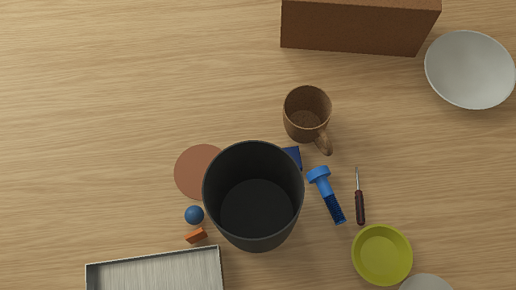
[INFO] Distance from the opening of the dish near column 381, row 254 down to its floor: 1.5 cm
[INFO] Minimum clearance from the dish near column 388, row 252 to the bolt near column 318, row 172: 2.4 cm
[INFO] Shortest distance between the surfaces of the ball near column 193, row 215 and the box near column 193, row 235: 1.5 cm
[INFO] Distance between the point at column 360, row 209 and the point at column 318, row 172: 8.7 cm
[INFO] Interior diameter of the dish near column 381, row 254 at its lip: 8.2 cm
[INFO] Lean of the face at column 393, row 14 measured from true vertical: 0°
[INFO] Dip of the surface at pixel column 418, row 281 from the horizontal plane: 0°
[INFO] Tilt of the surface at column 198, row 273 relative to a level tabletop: 0°
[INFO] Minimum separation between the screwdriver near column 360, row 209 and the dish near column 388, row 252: 0.9 cm
